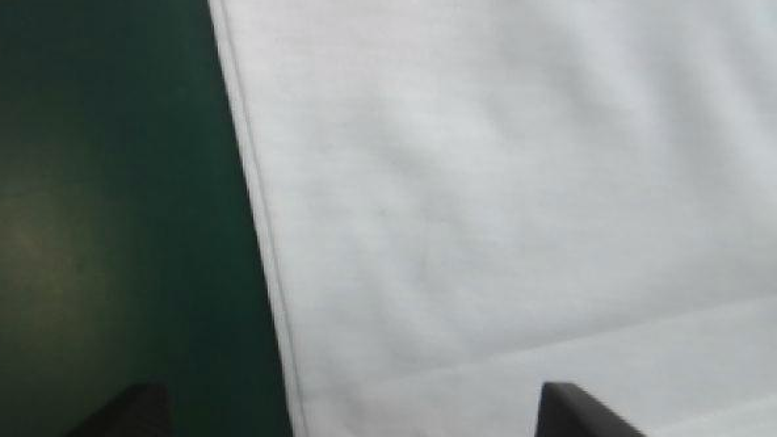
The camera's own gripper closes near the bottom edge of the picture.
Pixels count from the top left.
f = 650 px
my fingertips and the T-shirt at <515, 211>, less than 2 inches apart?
no

